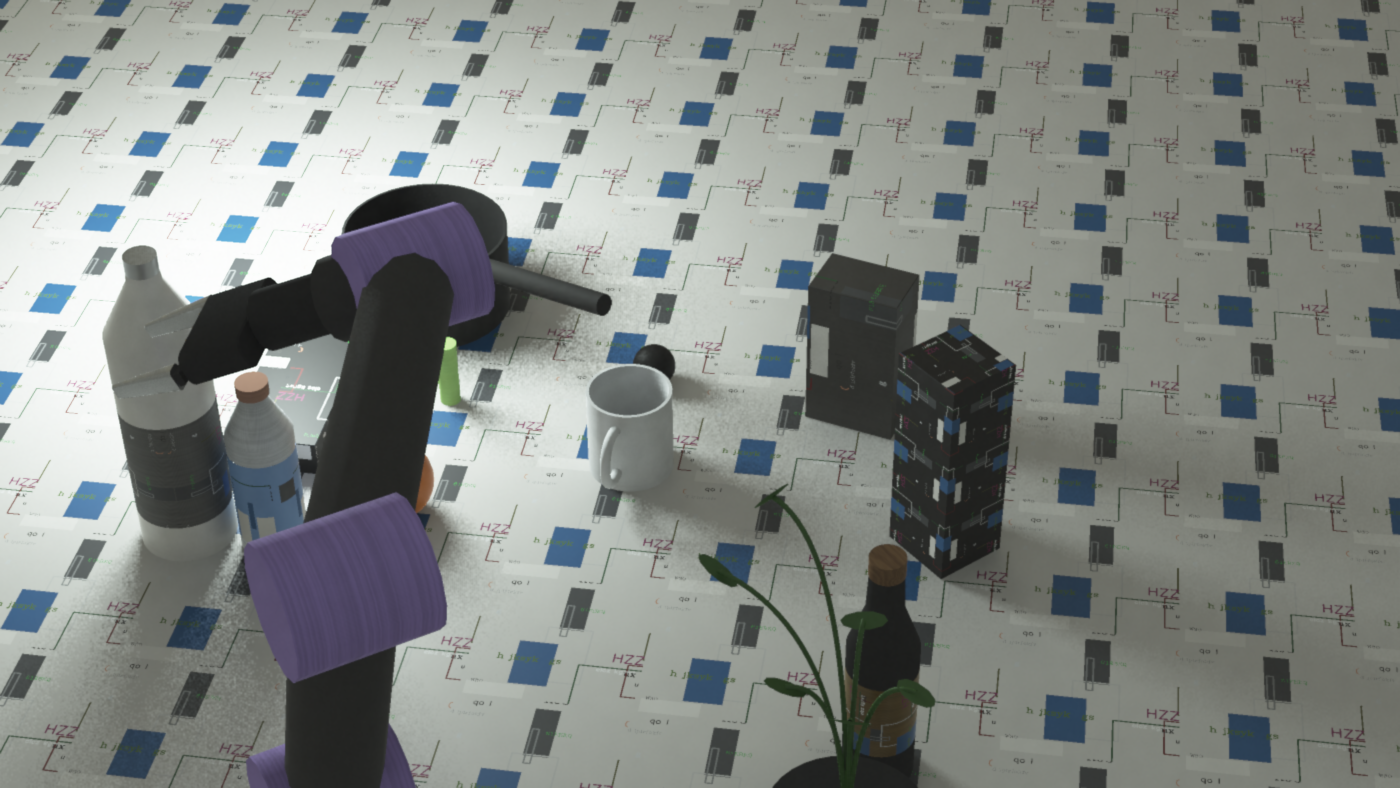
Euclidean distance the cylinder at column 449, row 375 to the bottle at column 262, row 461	0.28 m.
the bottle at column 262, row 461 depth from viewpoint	2.13 m.
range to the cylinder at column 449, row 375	2.36 m.
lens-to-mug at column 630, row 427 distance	2.23 m.
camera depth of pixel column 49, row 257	2.59 m.
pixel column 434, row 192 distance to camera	2.53 m.
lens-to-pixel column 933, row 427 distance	2.09 m.
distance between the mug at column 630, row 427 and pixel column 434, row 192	0.44 m.
